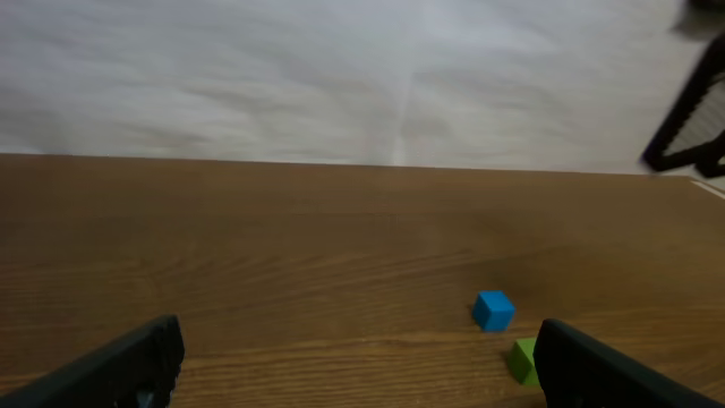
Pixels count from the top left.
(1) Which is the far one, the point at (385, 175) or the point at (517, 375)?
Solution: the point at (385, 175)
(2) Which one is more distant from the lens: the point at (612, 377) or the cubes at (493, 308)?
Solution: the cubes at (493, 308)
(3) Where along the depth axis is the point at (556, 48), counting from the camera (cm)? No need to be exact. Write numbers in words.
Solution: sixty-four centimetres
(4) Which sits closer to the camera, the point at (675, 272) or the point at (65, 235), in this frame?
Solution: the point at (65, 235)
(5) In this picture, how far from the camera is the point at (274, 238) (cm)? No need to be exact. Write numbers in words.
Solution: forty-four centimetres
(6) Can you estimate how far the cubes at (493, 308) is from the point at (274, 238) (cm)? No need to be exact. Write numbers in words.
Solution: twenty-five centimetres
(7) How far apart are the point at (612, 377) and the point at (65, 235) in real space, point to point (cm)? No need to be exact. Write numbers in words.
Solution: forty-nine centimetres
